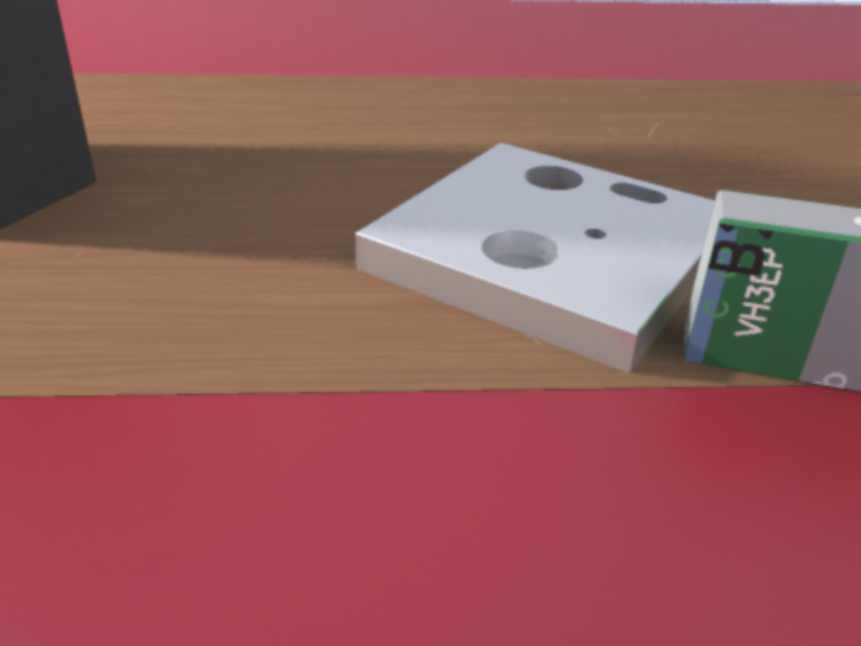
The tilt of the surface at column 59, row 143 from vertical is 0°.
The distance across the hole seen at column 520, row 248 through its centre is 24 mm.
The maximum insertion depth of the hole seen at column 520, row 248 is 9 mm.
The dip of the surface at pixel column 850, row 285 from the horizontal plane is 90°.
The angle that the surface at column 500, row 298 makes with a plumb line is 0°.
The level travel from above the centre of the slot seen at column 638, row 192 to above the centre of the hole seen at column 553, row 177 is 30 mm.
